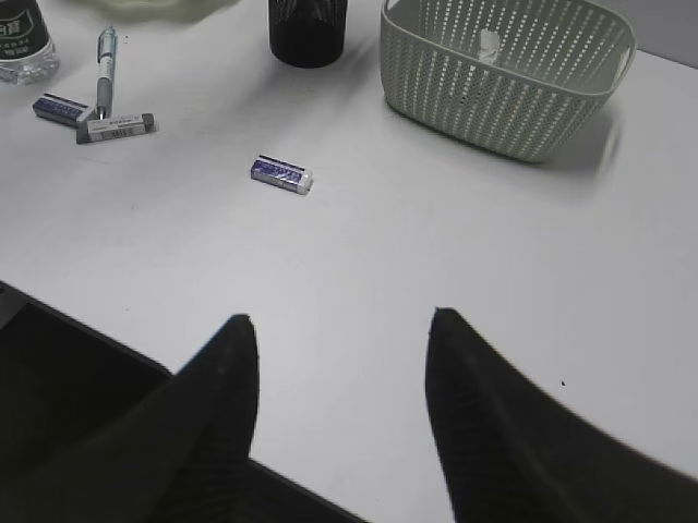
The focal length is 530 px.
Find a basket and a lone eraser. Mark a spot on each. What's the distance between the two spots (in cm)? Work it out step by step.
Basket: at (502, 76), depth ≈ 41.2 cm
Lone eraser: at (281, 173), depth ≈ 43.4 cm
Difference in the image plane ≈ 18.6 cm
Depth difference = 43.4 - 41.2 = 2.2 cm
Total distance = √(difference in the image plane² + depth difference²) = √(18.6² + 2.2²) = 18.7 cm
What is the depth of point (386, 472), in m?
0.311
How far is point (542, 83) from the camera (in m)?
0.404
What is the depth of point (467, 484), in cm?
9.4
